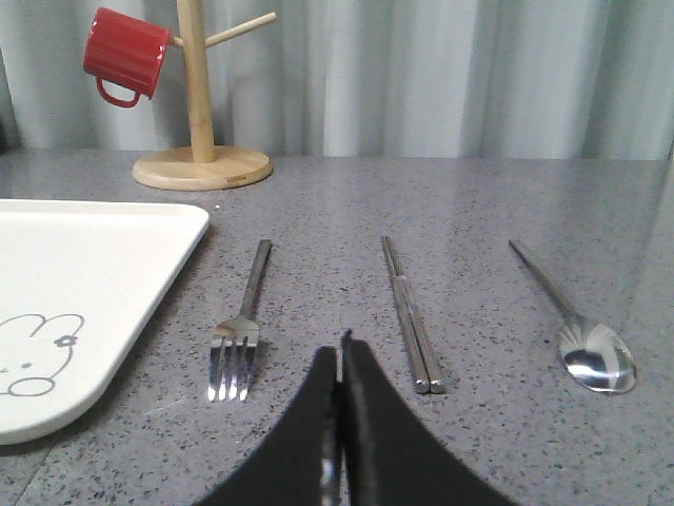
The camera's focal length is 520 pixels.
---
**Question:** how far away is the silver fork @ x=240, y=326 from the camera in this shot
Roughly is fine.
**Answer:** 28 centimeters

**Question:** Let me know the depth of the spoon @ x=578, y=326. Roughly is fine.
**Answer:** 31 centimeters

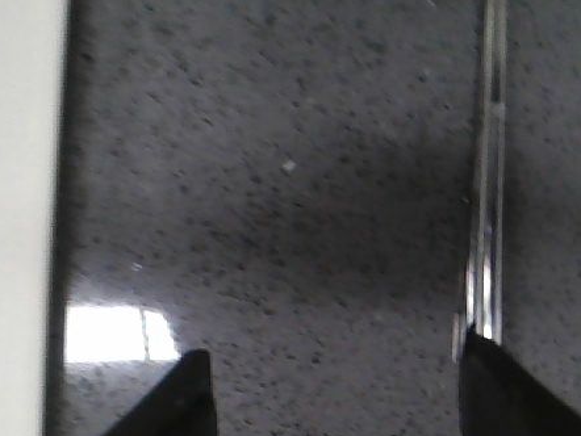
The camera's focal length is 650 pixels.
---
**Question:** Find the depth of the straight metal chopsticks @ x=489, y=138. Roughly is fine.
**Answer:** 23 centimeters

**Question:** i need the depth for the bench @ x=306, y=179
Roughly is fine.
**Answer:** 23 centimeters

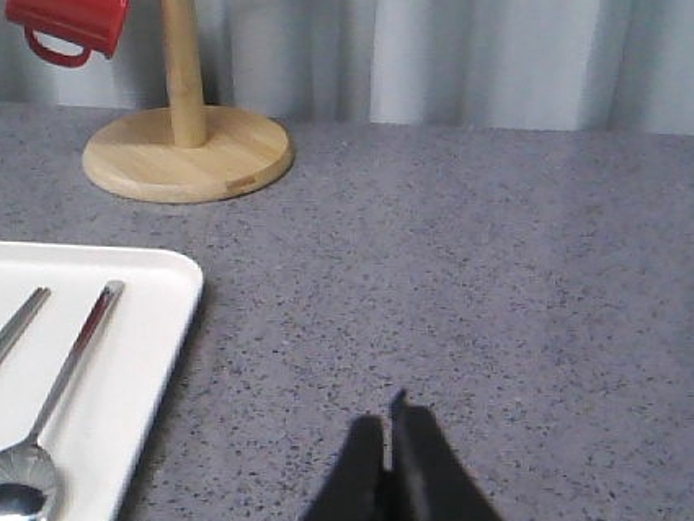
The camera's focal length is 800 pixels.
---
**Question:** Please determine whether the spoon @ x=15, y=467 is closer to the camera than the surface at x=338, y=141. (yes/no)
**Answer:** Yes

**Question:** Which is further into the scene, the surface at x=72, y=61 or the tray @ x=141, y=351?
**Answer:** The surface at x=72, y=61

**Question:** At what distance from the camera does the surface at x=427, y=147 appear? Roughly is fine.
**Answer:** 64 centimeters

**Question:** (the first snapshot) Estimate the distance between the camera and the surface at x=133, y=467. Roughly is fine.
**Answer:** 21 centimeters

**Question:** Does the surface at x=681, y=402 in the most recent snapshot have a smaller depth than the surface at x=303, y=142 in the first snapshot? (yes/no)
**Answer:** Yes

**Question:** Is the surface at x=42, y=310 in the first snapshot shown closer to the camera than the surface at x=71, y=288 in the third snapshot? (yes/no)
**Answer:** Yes

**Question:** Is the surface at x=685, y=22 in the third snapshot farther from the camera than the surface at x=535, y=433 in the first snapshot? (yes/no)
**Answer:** Yes

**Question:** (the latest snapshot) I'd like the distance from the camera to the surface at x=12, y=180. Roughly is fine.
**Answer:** 57 centimeters

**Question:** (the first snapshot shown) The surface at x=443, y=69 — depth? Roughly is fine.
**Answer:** 63 centimeters

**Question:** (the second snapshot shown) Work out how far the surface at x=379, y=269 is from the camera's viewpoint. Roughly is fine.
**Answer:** 23 centimeters

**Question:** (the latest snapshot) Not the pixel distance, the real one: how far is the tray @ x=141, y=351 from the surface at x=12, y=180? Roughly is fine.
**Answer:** 23 centimeters

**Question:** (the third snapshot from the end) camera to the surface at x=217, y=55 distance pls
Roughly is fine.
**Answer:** 62 centimeters

